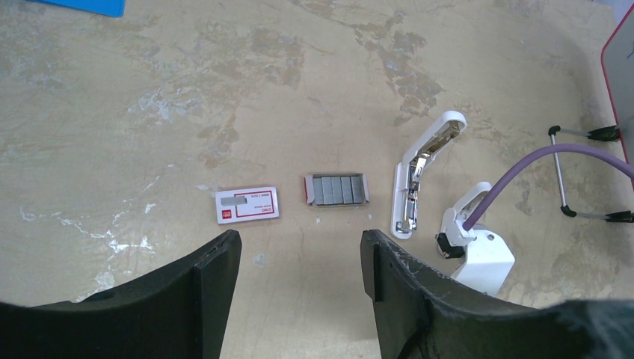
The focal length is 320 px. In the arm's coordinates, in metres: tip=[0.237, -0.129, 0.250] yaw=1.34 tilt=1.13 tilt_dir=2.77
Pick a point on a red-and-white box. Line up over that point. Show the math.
Red-and-white box: pixel (250, 203)
Where the gripper would land: (255, 259)
Offset right in the image: about -0.011 m
Offset up in the image: about 0.061 m
Image right, in the arm's axes = (cos(yaw), sin(yaw)) = (cos(1.34), sin(1.34)) = (0.229, 0.973)
Image up, in the arm's axes = (-sin(yaw), cos(yaw)) = (-0.973, 0.229)
Move = offset right * image right + offset up * image up = -0.011 * (0.229, 0.973) + 0.061 * (-0.973, 0.229) = (-0.062, 0.003) m
Target = tip + move = (0.237, -0.129) + (-0.062, 0.003) = (0.175, -0.126) m
Length of the move = sqrt((-0.062)^2 + 0.003^2) = 0.062 m
Lined up to begin with (within 0.02 m)? 0.062 >= 0.02, so no
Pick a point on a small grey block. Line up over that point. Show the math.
Small grey block: pixel (318, 188)
Where the gripper would land: (255, 259)
Offset right in the image: about 0.071 m
Offset up in the image: about 0.087 m
Image right, in the arm's axes = (cos(yaw), sin(yaw)) = (cos(1.34), sin(1.34)) = (0.229, 0.973)
Image up, in the arm's axes = (-sin(yaw), cos(yaw)) = (-0.973, 0.229)
Move = offset right * image right + offset up * image up = 0.071 * (0.229, 0.973) + 0.087 * (-0.973, 0.229) = (-0.068, 0.089) m
Target = tip + move = (0.237, -0.129) + (-0.068, 0.089) = (0.169, -0.040) m
Length of the move = sqrt((-0.068)^2 + 0.089^2) = 0.112 m
Lined up to begin with (within 0.02 m)? 0.112 >= 0.02, so no
